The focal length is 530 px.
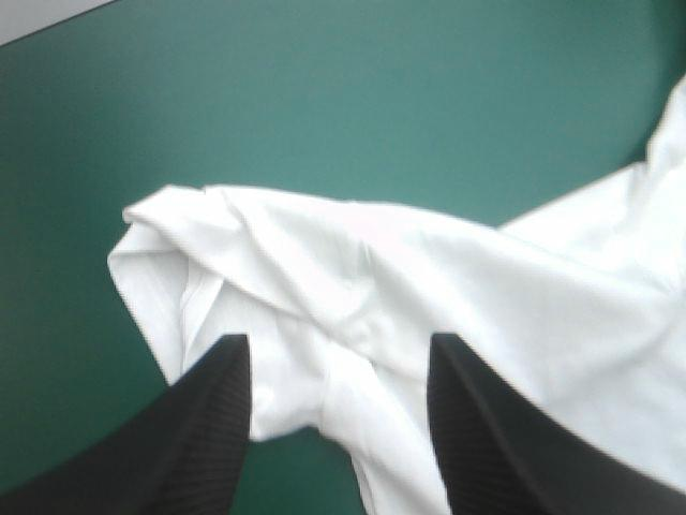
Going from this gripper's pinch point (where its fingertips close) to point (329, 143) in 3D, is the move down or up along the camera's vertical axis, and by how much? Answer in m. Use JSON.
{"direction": "up", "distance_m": 0.087}

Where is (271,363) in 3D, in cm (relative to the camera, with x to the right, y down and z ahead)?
(-3.7, 7.2, 29.1)

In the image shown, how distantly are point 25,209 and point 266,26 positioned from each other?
7.52 inches

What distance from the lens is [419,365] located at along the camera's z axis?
0.948 feet

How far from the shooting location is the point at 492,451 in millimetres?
78

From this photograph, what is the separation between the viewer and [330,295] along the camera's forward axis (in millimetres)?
300

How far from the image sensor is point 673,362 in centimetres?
30.0

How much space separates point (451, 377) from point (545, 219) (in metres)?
0.247

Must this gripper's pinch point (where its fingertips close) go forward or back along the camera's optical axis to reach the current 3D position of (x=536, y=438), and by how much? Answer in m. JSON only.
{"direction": "back", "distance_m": 0.044}

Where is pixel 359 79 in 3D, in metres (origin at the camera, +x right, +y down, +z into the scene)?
(0.014, -0.100, 0.351)

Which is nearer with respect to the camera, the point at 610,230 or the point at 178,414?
the point at 178,414

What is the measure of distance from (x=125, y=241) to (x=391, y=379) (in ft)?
0.558

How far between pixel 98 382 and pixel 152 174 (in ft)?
0.405

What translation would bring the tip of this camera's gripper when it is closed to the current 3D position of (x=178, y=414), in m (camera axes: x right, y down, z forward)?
(-0.026, -0.003, -0.038)

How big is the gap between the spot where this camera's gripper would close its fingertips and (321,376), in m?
0.176

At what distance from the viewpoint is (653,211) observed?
31.3 centimetres

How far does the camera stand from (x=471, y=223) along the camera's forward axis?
312mm

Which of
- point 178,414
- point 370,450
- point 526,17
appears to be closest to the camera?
point 178,414

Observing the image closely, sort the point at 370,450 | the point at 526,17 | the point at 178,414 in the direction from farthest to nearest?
the point at 526,17, the point at 370,450, the point at 178,414

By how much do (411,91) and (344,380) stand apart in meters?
0.189

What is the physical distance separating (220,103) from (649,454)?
1.053 feet

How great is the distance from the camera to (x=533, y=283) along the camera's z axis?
300 mm

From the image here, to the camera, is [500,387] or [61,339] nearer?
[500,387]

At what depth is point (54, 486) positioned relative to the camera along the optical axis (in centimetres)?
6.3

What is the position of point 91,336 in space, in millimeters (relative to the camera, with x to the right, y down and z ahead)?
(-137, 58, 296)

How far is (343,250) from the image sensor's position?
0.987ft

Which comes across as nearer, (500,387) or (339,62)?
(500,387)
